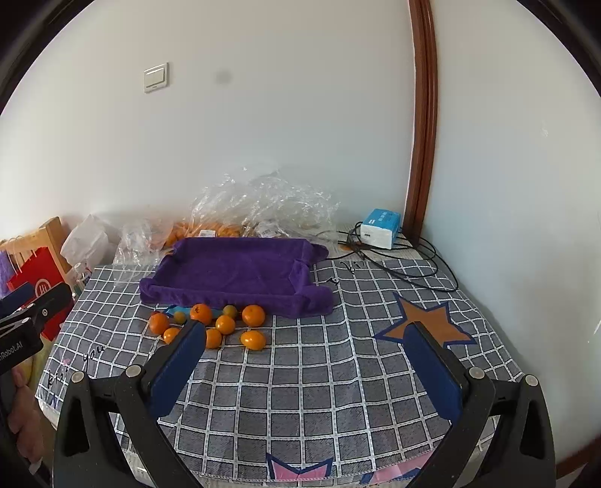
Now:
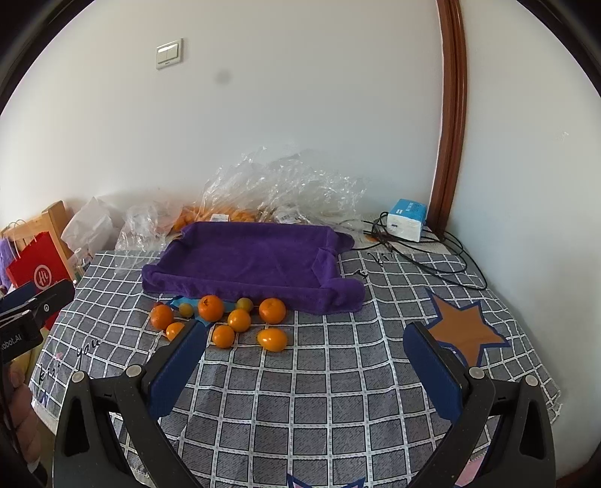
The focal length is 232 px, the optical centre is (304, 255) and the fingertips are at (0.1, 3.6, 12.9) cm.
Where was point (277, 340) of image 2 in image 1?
[257, 340]
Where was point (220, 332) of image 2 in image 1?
[209, 334]
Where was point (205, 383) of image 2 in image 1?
[197, 378]
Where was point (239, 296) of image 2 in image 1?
[225, 304]
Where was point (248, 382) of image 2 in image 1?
[233, 376]
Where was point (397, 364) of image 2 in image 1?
[361, 360]
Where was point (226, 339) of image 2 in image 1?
[214, 340]
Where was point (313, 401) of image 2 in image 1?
[287, 390]
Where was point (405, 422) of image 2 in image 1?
[367, 410]
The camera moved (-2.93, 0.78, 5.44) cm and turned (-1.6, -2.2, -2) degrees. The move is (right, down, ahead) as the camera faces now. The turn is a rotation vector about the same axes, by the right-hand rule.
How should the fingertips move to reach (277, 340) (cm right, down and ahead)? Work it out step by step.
Match in image 1: (257, 340)
Lens distortion: too large to triangulate
Depth by eye ~ 28.4 cm
Right of the camera ~ -3.6 cm
Down from the camera ~ 10.9 cm
From the fingertips = (right, down, depth) - fingertips = (-3.6, 10.9, 28.4) - (0.1, 3.6, 12.9) = (-3.7, 7.3, 15.5) cm
Between the fingers? no
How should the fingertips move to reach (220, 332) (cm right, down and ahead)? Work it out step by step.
Match in image 1: (209, 334)
Lens distortion: too large to triangulate
Depth by eye ~ 28.8 cm
Right of the camera ~ -11.4 cm
Down from the camera ~ 10.4 cm
From the fingertips = (right, down, depth) - fingertips = (-11.4, 10.4, 28.8) - (0.1, 3.6, 12.9) = (-11.5, 6.8, 15.9) cm
Between the fingers? no
